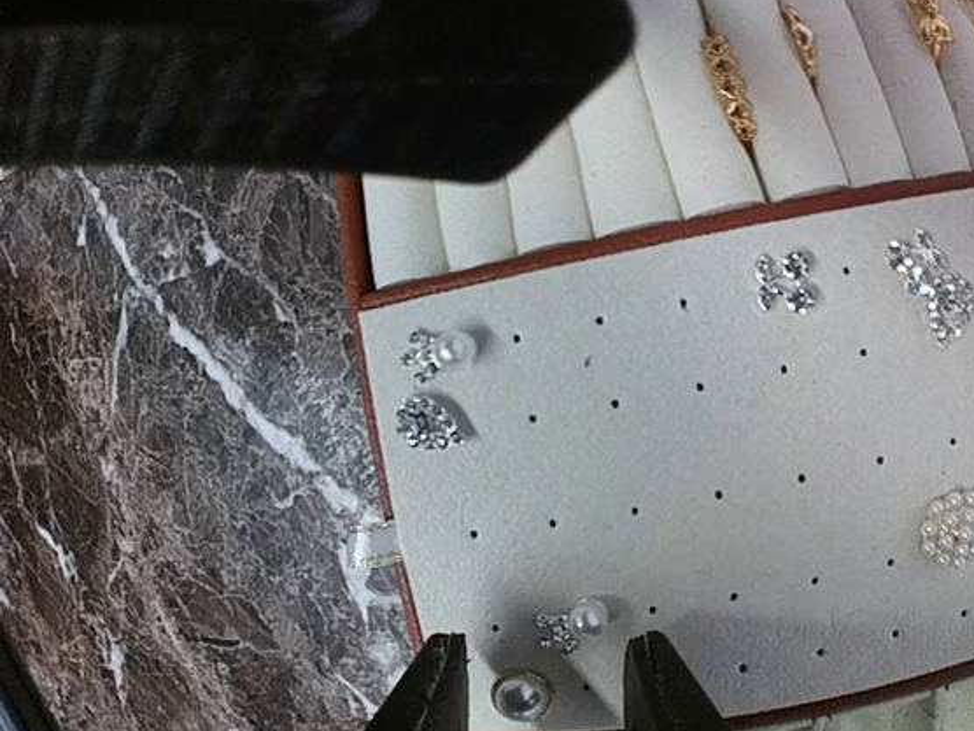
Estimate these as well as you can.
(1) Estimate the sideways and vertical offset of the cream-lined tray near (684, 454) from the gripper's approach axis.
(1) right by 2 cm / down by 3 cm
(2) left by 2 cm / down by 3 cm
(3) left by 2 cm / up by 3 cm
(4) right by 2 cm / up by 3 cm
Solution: 4
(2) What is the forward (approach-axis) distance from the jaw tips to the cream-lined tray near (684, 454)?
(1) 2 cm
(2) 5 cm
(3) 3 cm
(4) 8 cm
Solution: 1
